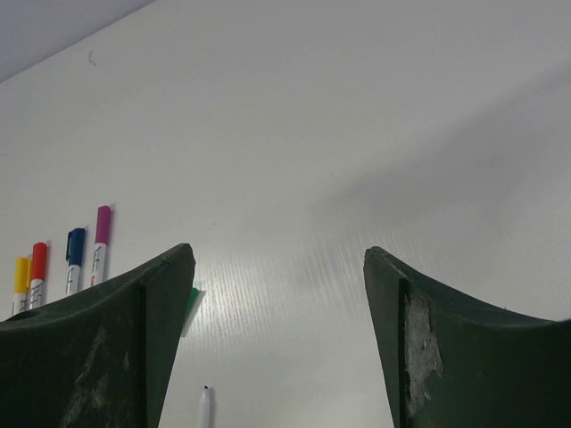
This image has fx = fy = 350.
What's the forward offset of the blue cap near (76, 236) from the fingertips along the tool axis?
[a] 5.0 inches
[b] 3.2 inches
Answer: [a] 5.0 inches
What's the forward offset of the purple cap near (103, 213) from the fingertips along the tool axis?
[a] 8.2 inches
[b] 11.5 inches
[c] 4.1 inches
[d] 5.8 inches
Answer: [d] 5.8 inches
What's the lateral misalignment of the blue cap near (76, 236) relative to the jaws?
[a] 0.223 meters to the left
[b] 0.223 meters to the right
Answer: [a] 0.223 meters to the left
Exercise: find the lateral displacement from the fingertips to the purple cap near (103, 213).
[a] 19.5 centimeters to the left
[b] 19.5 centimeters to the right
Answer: [a] 19.5 centimeters to the left
